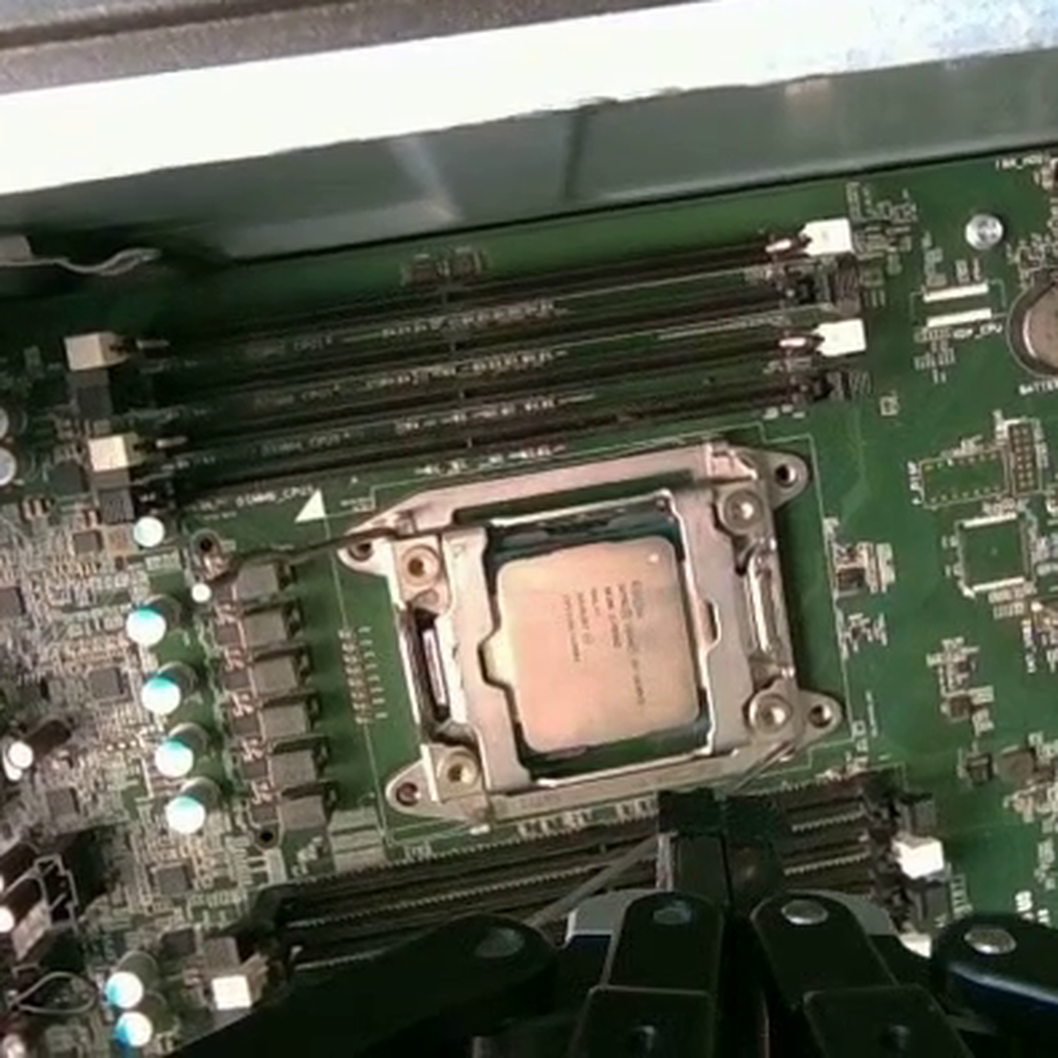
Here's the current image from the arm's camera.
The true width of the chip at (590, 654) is 4 cm.
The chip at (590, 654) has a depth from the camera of 23 cm.
